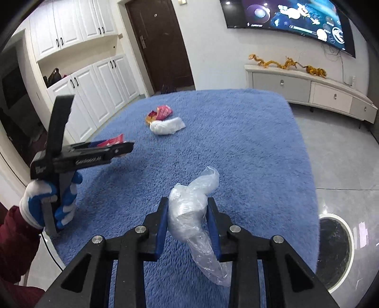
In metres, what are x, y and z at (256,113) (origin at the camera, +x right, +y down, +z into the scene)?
(0.156, -0.117, 0.292)

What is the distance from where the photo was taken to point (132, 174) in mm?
246

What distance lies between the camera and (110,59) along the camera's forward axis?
4.887 feet

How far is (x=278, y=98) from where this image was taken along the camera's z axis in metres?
0.323

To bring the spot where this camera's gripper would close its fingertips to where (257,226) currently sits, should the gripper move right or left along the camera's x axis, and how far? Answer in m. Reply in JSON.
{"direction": "right", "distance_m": 0.075}

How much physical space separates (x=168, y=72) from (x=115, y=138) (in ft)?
7.771

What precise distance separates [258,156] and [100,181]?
0.950 ft

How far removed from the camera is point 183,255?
0.439 feet

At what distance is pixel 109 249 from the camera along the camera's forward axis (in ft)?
0.201

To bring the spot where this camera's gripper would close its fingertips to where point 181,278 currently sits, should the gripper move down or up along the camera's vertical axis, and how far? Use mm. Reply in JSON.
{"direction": "down", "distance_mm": 78}

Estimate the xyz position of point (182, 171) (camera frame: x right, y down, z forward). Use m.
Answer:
(-0.007, 0.009, 0.224)

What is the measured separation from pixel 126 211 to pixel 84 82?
192.4 centimetres

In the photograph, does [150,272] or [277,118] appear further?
[277,118]

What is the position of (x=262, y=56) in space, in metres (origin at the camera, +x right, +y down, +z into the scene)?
(0.750, -1.077, 1.001)

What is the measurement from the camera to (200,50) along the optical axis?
120.0cm

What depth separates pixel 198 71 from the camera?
1400mm

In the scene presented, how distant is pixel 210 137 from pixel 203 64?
149.1cm

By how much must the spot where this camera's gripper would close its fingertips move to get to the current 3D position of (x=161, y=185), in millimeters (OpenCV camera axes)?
(-39, -6, 83)

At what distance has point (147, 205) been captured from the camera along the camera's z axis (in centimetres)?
19.2

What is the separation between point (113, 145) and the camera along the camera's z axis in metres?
0.201

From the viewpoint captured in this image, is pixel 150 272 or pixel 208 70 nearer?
pixel 150 272

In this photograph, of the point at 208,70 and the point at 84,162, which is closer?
the point at 84,162

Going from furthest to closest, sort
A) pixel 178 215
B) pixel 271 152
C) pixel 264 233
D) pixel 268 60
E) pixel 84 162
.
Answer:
pixel 268 60, pixel 271 152, pixel 84 162, pixel 264 233, pixel 178 215

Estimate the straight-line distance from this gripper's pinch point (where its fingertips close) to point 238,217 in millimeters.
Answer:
64

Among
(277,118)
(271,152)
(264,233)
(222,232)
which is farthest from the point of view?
(277,118)

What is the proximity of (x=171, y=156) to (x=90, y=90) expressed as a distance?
188.8 centimetres

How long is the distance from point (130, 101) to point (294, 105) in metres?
2.332
